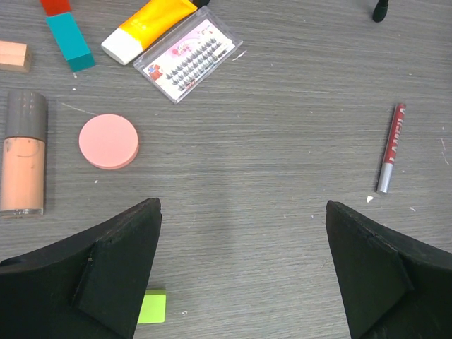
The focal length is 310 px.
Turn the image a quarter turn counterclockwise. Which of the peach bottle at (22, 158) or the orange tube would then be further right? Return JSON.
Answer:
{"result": "the peach bottle"}
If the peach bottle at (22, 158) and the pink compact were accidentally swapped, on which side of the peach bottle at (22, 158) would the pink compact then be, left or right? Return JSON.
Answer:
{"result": "left"}
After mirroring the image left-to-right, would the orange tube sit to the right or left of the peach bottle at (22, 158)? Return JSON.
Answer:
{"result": "left"}
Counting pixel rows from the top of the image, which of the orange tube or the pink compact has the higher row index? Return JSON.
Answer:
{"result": "the pink compact"}
